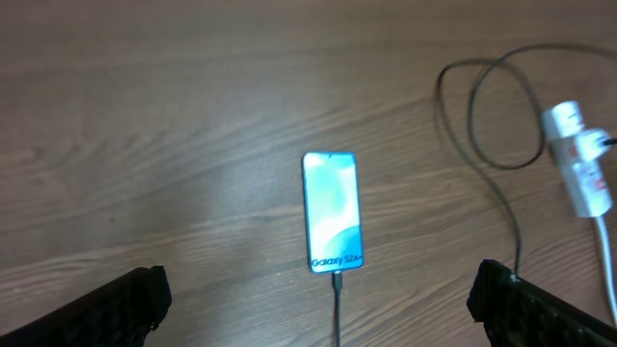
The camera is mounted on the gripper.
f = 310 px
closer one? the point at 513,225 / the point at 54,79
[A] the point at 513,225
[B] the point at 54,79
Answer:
B
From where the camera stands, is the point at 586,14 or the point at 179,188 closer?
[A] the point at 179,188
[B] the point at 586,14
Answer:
A
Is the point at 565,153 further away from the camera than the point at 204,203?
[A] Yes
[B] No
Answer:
A
